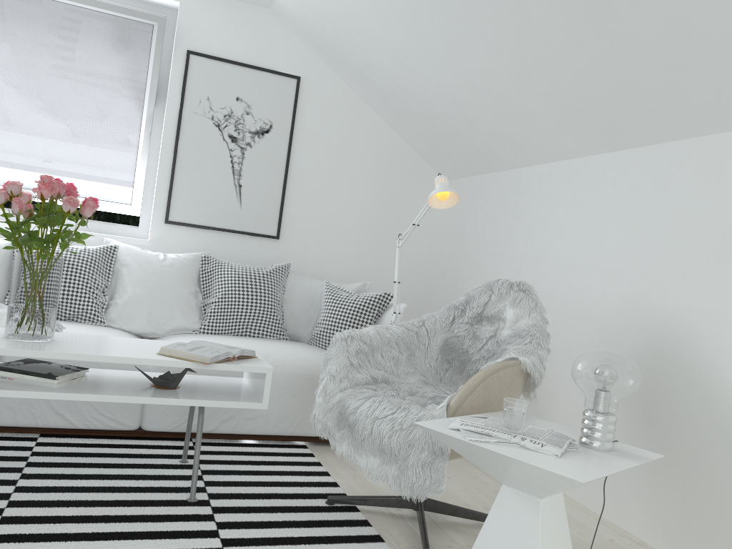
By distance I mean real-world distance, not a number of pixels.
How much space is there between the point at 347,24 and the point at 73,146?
6.25 ft

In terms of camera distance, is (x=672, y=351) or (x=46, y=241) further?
(x=672, y=351)

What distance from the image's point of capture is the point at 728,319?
90.2 inches

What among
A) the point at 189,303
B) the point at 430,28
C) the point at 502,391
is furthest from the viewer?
the point at 189,303

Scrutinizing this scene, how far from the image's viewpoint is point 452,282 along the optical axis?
4.28 meters

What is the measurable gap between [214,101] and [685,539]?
11.1ft

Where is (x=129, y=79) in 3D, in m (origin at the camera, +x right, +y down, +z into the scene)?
(-1.45, -1.19, 3.88)

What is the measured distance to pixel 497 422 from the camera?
1857 mm

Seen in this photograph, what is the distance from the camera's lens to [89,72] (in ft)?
12.5

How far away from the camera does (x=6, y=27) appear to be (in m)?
3.58

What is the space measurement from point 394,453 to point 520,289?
936 mm

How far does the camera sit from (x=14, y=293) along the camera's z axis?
2.25m

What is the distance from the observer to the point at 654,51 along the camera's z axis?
2.29 meters

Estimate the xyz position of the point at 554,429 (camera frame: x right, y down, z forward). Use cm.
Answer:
(58, 48, 194)

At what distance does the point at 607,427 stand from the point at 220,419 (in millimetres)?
1882

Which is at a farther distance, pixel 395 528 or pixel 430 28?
pixel 430 28

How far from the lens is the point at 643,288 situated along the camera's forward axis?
269 centimetres

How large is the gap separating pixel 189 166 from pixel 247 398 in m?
2.00

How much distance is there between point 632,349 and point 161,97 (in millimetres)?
3096

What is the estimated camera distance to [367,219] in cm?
437

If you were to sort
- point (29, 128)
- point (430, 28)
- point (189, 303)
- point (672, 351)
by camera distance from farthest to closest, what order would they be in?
point (29, 128) > point (189, 303) > point (430, 28) > point (672, 351)

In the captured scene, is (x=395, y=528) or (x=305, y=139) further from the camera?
(x=305, y=139)

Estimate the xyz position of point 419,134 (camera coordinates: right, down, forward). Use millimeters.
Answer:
(356, -921, 4178)
